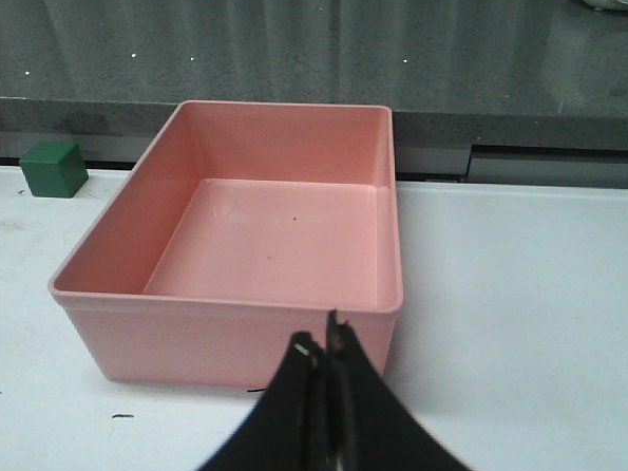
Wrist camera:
Depth to the point at (284, 90), please. Answer in mm.
Roughly 642 mm from the viewpoint.
distance from camera to the point at (56, 441), in mm?
Close to 383 mm.
how much farther is the point at (29, 146) compared to the point at (457, 222)
Answer in mm.
It's 93 mm farther away.
the depth at the point at (95, 422), in mm?
The camera is 395 mm from the point at (95, 422).
how far away is the point at (431, 72) from the camera in this shot
Answer in mm.
It's 685 mm away.
If you stretched a string from the point at (431, 72) straight to the point at (457, 222), how long would it be, in mm?
Somewhere around 226 mm.
i need the depth for the point at (197, 98)
Answer in mm.
About 622 mm.
